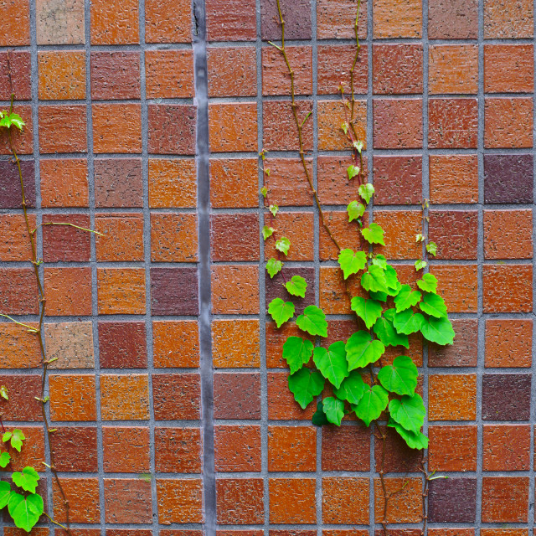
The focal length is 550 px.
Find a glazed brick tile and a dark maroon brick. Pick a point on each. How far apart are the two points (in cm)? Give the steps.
Glazed brick tile: pixel (507, 122), depth ≈ 108.4 cm
Dark maroon brick: pixel (174, 291), depth ≈ 111.0 cm
Difference in the image plane ≈ 74.6 cm
Depth difference = 111.0 − 108.4 = 2.6 cm
Distance = √(difference in the image plane² + depth difference²) = √(74.6² + 2.6²) = 74.6 cm
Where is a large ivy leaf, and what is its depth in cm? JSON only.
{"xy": [332, 363], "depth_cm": 108.8}
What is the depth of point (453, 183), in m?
1.090
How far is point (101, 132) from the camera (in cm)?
110.2
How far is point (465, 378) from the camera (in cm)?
110.6
